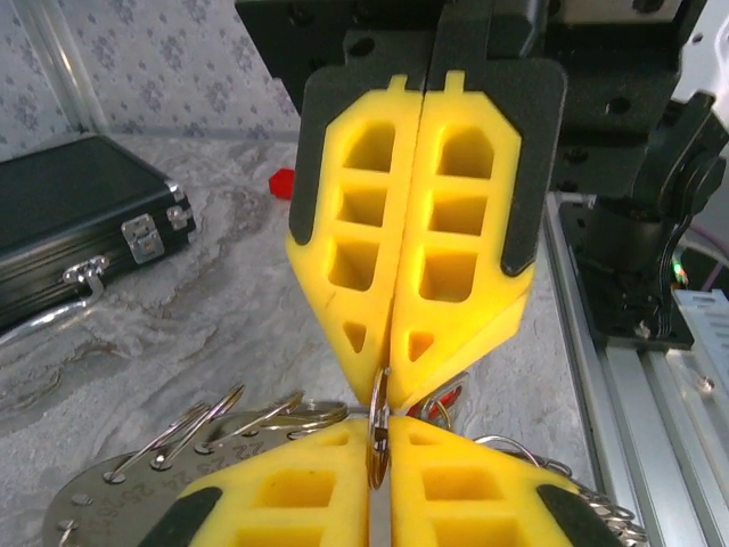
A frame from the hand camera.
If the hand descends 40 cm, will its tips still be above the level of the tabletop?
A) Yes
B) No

B) No

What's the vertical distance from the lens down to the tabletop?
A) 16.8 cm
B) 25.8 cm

B) 25.8 cm

